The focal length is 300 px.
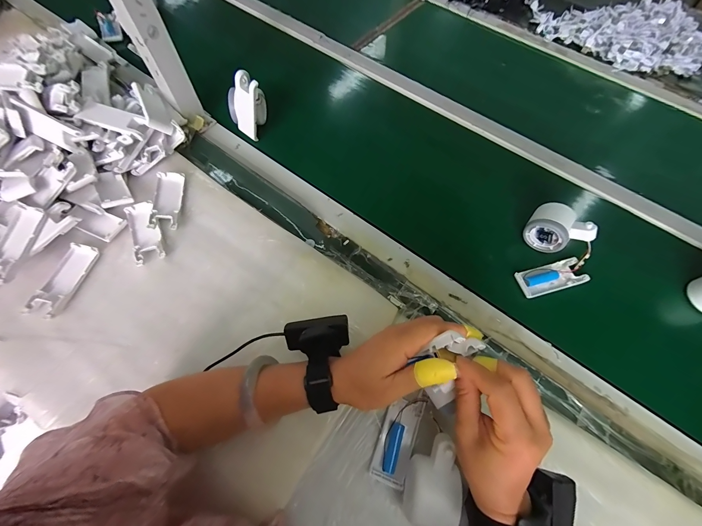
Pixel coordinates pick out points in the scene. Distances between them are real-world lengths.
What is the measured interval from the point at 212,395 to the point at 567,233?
49.2cm

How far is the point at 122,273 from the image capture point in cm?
41.1

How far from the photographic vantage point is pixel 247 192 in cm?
48.7

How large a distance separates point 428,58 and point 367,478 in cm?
87.4

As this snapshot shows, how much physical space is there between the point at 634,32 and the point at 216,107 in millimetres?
896

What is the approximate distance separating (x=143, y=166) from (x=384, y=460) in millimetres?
538

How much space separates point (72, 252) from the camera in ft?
1.347

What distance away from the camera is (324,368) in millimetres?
297

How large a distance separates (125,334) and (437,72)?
0.854 metres

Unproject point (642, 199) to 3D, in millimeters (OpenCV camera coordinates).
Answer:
(498, -108, 511)

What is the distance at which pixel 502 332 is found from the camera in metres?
0.399

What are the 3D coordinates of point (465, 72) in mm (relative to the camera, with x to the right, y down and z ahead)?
(284, -475, 745)

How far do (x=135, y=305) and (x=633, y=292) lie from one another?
2.597 ft

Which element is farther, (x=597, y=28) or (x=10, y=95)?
(x=597, y=28)

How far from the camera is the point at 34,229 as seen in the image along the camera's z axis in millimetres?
385

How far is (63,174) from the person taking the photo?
0.417 metres

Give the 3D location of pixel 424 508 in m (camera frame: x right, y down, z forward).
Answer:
(0.069, 0.232, 0.282)

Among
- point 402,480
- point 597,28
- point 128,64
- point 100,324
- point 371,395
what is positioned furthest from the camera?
point 597,28

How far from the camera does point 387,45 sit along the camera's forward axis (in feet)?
2.399

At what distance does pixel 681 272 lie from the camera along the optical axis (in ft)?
1.544

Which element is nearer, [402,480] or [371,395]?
[371,395]

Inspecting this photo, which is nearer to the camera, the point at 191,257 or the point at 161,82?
the point at 191,257

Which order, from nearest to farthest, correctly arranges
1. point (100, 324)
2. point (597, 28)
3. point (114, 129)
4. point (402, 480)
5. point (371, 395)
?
1. point (371, 395)
2. point (402, 480)
3. point (100, 324)
4. point (114, 129)
5. point (597, 28)
